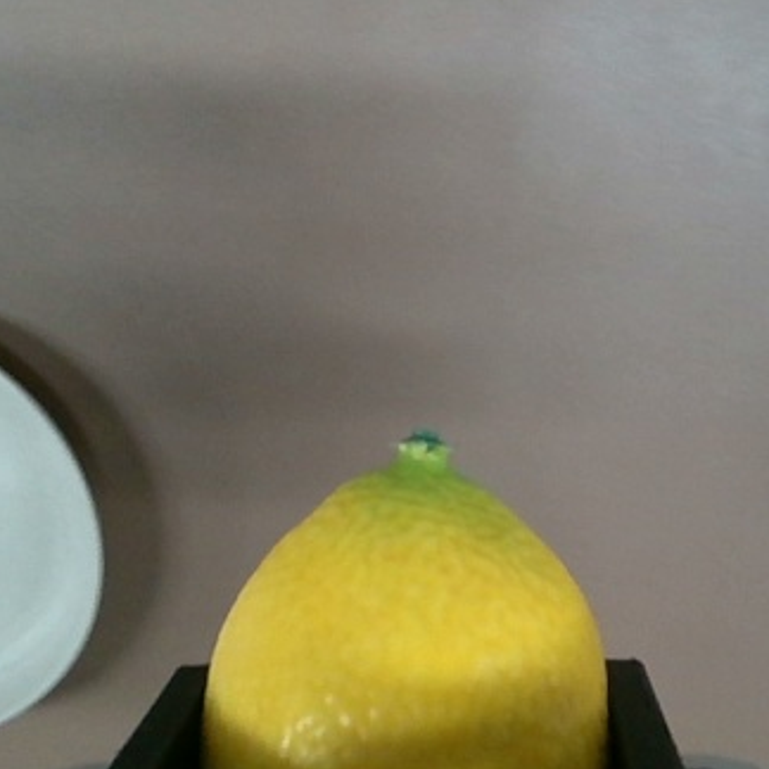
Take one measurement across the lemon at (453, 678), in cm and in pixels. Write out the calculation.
Real size ≈ 5.6 cm
Opposite edges: (210, 678), (604, 678)
Size in the image = 604 − 210 = 394 px
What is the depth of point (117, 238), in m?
0.360
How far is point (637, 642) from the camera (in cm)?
40.4
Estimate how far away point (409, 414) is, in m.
0.378
